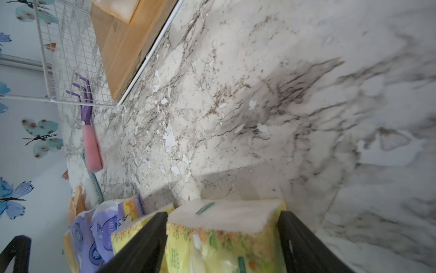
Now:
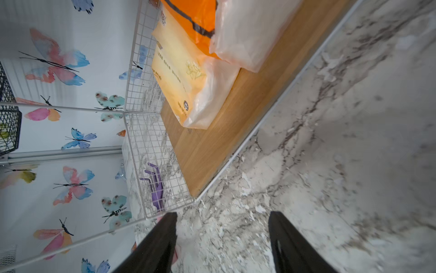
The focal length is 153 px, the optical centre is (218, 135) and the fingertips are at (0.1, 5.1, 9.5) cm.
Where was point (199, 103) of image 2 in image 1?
out of view
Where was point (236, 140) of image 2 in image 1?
[149, 31]
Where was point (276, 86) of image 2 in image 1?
out of view
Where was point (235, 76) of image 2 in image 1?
out of view
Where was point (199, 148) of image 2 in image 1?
[122, 47]
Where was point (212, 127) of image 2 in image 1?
[133, 21]
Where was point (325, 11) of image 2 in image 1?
out of view
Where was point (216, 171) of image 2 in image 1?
[134, 71]
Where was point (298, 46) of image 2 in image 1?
out of view
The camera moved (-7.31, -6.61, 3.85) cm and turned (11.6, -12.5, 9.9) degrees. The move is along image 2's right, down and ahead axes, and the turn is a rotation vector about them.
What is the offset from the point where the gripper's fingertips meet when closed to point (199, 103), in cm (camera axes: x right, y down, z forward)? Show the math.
Same point in image 1: out of view, so can't triangulate
Depth ≈ 15.6 cm
Right of the camera ≈ -2.0 cm
Down from the camera ≈ -3.1 cm
From the fingertips = (right, down, depth) - fingertips = (-2.0, -3.1, 15.6) - (0.1, 5.1, 9.5) = (-2.1, -8.2, 6.1) cm
Between the fingers? no
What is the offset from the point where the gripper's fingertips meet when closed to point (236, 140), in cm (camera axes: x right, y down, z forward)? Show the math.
Same point in image 1: (149, 31)
Lens distortion: small
With the camera's turn undone = (149, 31) rotated by (-11.6, 12.5, -9.9) degrees = (179, 85)
Shift in x = 179 - 236 = -57 px
Pixels from centre = 179 - 218 = -39 px
Depth = (focal length * move right - pixels from centre * move ahead) / shift = (153 * (-7.31) - (-39) * 3.85) / (-57) = (-1118.43 - (-150.15)) / (-57) = -968.28 / (-57) = 17.0 cm
Right of the camera ≈ 1.9 cm
Down from the camera ≈ 0.4 cm
From the fingertips = (right, down, depth) - fingertips = (1.9, 0.4, 17.0) - (0.1, 5.1, 9.5) = (1.8, -4.7, 7.5) cm
Between the fingers? no
